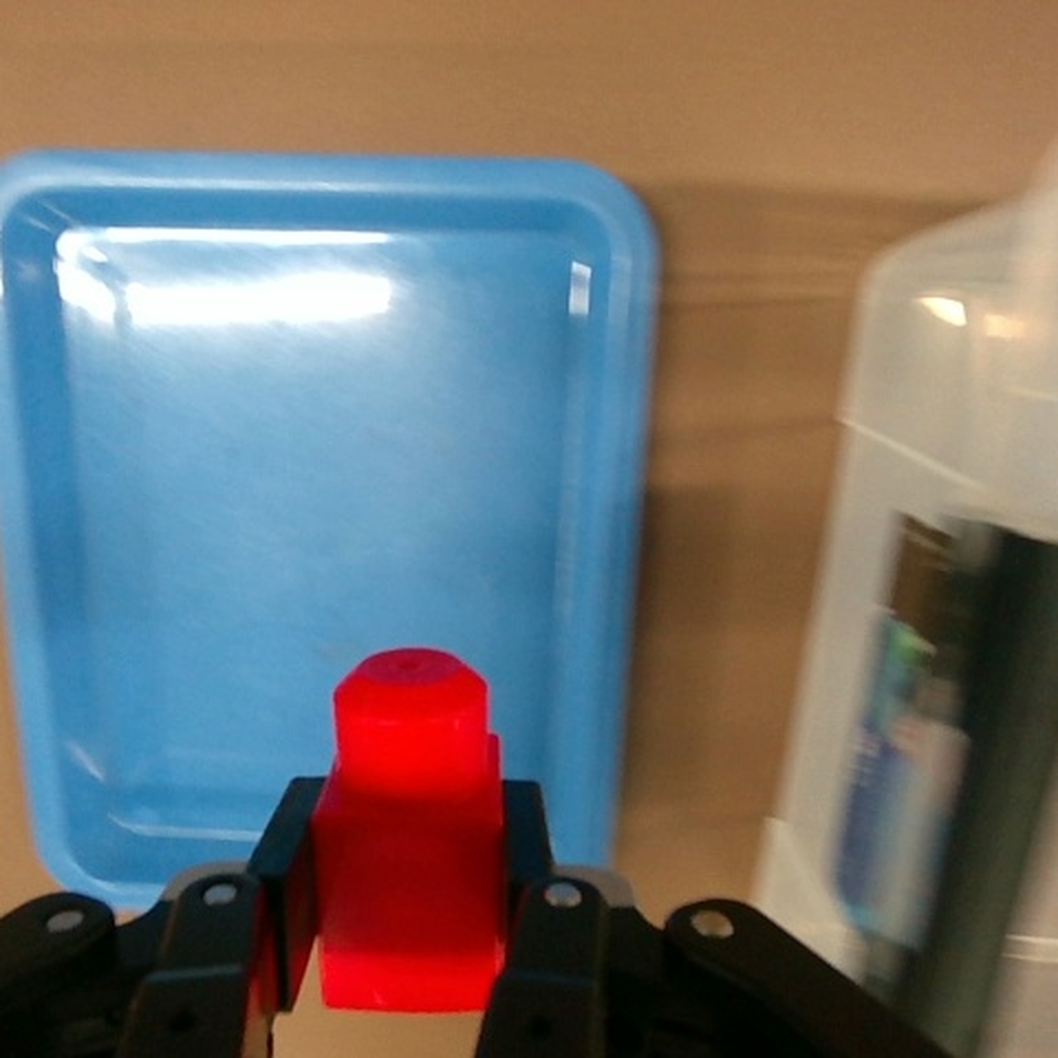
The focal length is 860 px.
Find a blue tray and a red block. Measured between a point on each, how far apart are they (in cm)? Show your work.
Blue tray: at (314, 406), depth ≈ 36.1 cm
Red block: at (406, 825), depth ≈ 13.8 cm
Offset in the image plane ≈ 11.6 cm
Depth offset = 36.1 - 13.8 = 22.3 cm
Distance = √(offset in the image plane² + depth offset²) = √(11.6² + 22.3²) = 25.1 cm
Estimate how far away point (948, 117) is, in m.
0.324
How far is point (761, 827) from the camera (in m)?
0.410
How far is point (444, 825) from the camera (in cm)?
13.8
